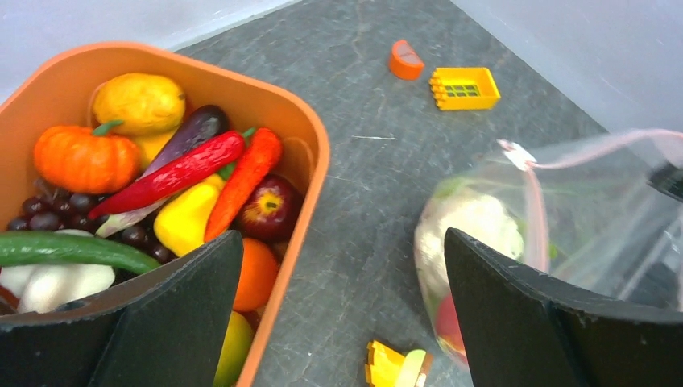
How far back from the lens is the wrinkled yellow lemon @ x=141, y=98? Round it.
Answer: Around 0.33 m
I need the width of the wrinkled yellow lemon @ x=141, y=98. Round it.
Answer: Around 0.06 m
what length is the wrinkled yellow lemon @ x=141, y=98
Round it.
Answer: Around 0.09 m
